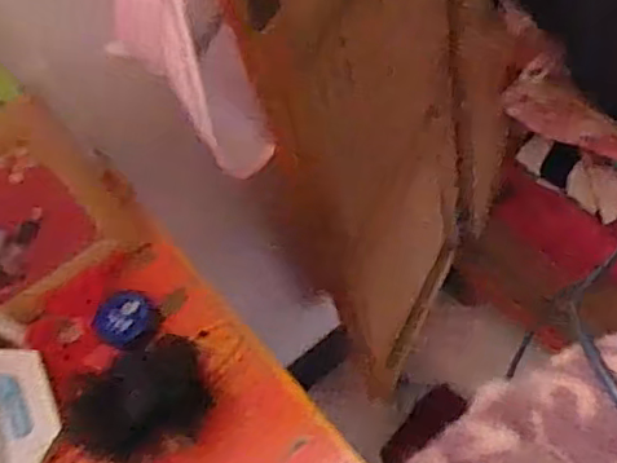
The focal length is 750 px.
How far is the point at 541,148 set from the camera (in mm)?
1113

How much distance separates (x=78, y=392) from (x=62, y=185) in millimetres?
183

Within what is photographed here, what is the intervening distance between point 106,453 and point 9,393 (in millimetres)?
98

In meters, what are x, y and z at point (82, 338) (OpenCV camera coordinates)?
(-0.192, 0.096, 0.705)

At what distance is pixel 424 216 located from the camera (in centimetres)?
120.9

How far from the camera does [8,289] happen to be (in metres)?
0.726

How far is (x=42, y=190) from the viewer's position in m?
0.712

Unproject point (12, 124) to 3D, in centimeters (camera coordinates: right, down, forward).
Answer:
(-24.2, -8.8, 69.7)

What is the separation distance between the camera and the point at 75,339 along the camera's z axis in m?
0.705

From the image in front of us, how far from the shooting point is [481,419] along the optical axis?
289 mm

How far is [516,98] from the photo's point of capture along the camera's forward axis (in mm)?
1111

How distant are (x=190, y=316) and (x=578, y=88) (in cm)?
58.8

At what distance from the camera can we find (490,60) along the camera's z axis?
1019 millimetres

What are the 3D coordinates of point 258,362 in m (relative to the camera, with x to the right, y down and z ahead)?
(-0.041, 0.118, 0.683)

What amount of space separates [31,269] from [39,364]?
0.089 meters

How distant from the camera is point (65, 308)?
72.1 centimetres

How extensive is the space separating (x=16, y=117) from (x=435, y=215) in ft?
2.249

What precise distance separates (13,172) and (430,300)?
771 millimetres
